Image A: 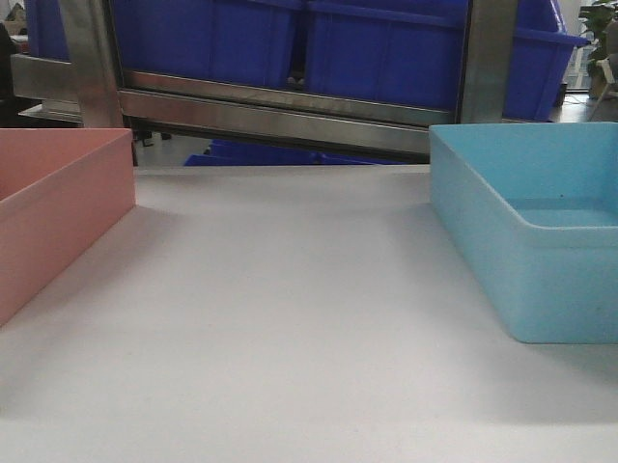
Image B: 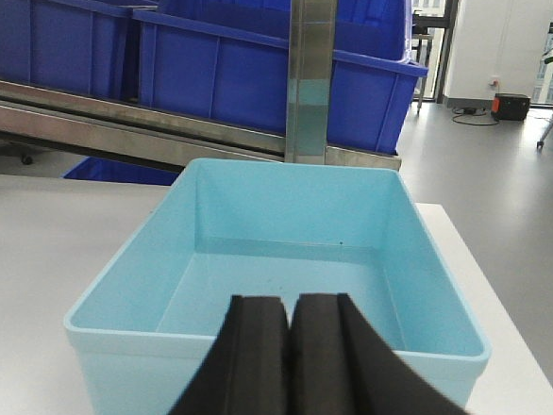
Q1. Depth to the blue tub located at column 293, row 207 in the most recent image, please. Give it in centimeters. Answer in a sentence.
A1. Looking through the camera, the blue tub located at column 293, row 207 in the most recent image is about 55.9 cm away.

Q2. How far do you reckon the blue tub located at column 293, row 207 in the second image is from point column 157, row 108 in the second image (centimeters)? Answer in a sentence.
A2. Measured point to point, the blue tub located at column 293, row 207 in the second image and point column 157, row 108 in the second image are 37.0 cm apart.

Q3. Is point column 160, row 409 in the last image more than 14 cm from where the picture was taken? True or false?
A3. true

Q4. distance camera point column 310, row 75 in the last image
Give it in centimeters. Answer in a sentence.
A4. The camera is separated from point column 310, row 75 in the last image by 69.4 cm.

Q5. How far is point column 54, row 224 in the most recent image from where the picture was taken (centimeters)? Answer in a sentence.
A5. In camera coordinates, point column 54, row 224 in the most recent image has a depth of 61.3 cm.

